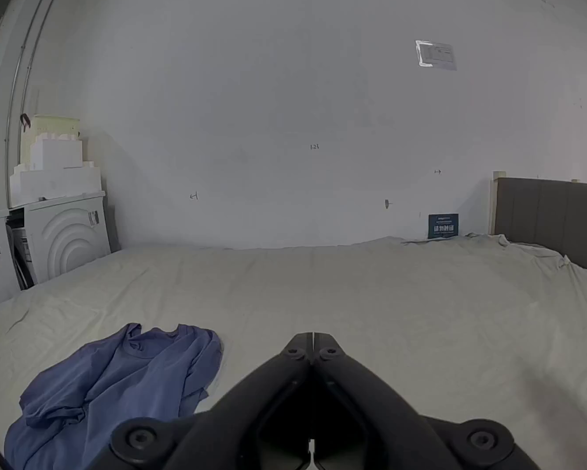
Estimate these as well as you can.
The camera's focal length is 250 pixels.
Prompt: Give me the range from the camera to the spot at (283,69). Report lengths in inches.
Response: Approximately 41.2 inches

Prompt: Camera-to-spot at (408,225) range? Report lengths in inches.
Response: Approximately 45.1 inches

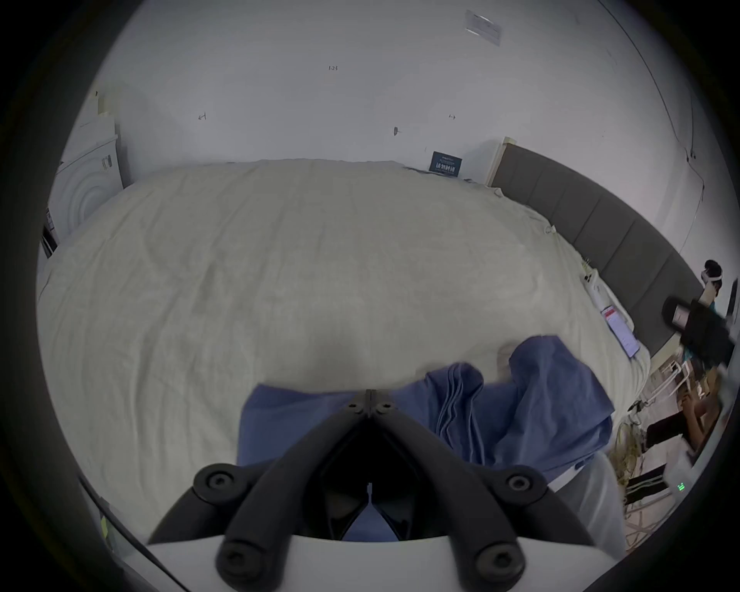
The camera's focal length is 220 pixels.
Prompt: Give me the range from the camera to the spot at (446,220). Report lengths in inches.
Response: Approximately 19.3 inches

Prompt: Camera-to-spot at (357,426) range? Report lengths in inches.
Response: Approximately 3.0 inches

